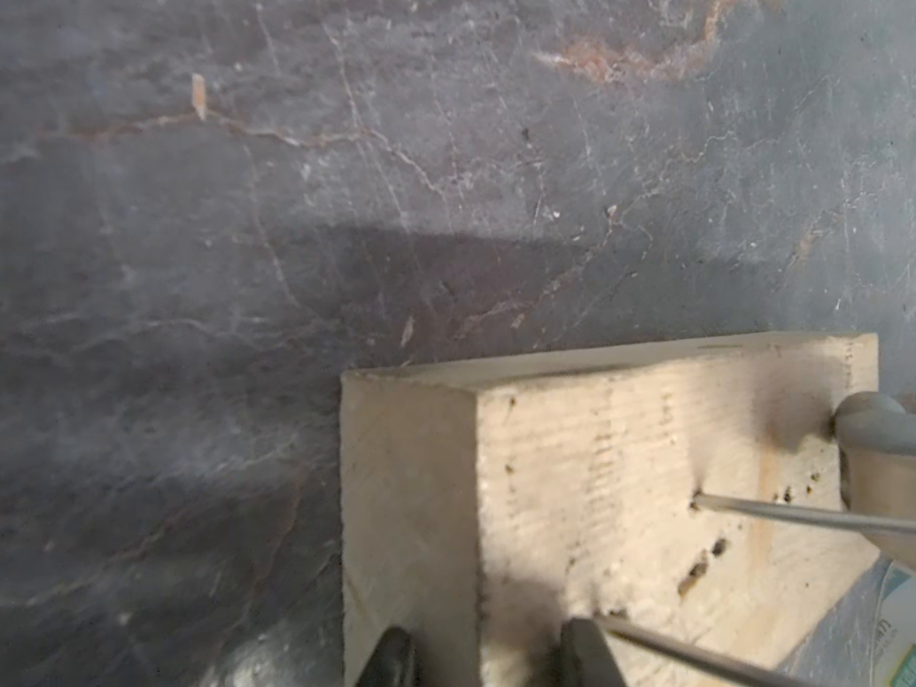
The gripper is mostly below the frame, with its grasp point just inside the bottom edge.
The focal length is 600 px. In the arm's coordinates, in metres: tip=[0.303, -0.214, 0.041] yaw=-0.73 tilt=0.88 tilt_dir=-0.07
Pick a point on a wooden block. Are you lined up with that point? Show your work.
Wooden block: at (525, 472)
Where the gripper would land if lowered straight down: (483, 661)
Offset right in the image: about 0.000 m
Offset up in the image: about 0.030 m
Image right, in the arm's axes = (cos(yaw), sin(yaw)) = (cos(-0.73), sin(-0.73)) = (0.745, -0.667)
Image up, in the arm's axes = (-sin(yaw), cos(yaw)) = (0.667, 0.745)
Move = offset right * image right + offset up * image up = 0.000 * (0.745, -0.667) + 0.030 * (0.667, 0.745) = (0.020, 0.022) m
New position = tip + move = (0.303, -0.214) + (0.020, 0.022) = (0.323, -0.192) m
Distance to move = sqrt(0.020^2 + 0.022^2) = 0.030 m
Lined up (within 0.02 m)? 0.030 >= 0.02, so no
